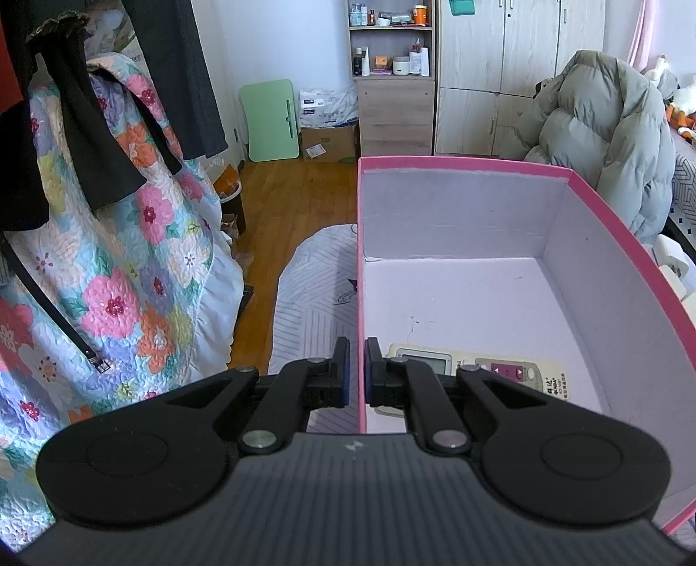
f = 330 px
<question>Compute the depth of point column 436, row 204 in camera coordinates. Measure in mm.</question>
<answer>approx. 278mm</answer>
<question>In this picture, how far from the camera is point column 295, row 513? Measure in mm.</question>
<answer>approx. 41mm</answer>
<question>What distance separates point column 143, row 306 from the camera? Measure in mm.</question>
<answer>approx. 647mm</answer>
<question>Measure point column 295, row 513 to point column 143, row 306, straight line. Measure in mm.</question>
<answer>approx. 773mm</answer>
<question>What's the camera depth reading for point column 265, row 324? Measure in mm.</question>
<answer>approx. 1176mm</answer>
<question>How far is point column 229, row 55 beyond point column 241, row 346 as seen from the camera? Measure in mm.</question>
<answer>approx. 617mm</answer>
